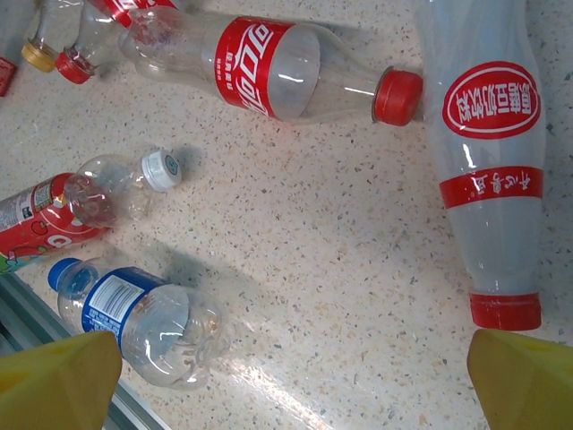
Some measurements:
Would the blue-labelled bottle at (134, 318) have a smaller row number than the long red-labelled bottle at (269, 62) in an image array where row 0 is the top?
no

Suppose the image is mirrored so that its top and bottom trade places. Is the white-capped bottle at (98, 193) then on the right or left side?
left

Would the test x > width / 2 evaluate to true for the blue-labelled bottle at (134, 318)?
no

From the camera's view, to catch the blue-labelled bottle at (134, 318) before it topples sideways into the oval-labelled bottle at (488, 161), put the support on its left or right side?
right

After the long red-labelled bottle at (269, 62) and the oval-labelled bottle at (488, 161) trade places, the oval-labelled bottle at (488, 161) ends up on which side of where it started in the image, left or right?
left

If this photo were converted to a disparity image with closer points shown lighter, which would be lighter, the white-capped bottle at (98, 193) or the oval-labelled bottle at (488, 161)?
the oval-labelled bottle

